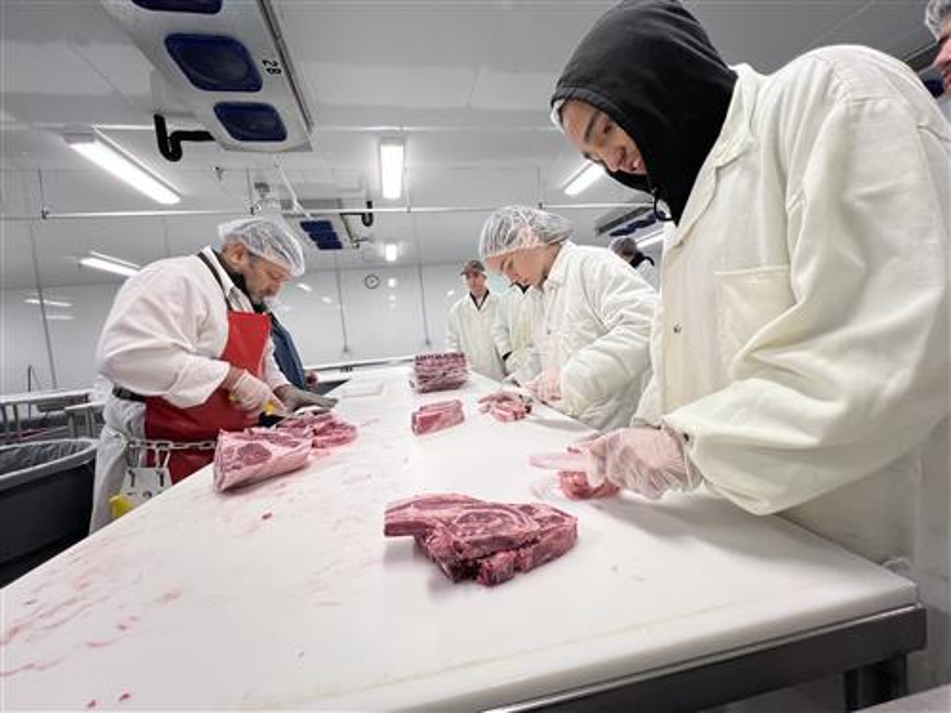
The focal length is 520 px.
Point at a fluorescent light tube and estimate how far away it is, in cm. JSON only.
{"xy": [122, 168], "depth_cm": 340.3}
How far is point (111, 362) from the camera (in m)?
1.52
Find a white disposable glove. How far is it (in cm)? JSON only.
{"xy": [640, 462], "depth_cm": 84.5}
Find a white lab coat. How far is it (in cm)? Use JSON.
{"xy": [162, 354], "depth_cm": 155.3}
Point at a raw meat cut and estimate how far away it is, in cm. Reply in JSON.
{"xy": [482, 535], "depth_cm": 75.2}
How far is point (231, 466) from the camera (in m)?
1.10
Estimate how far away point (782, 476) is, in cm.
72.6
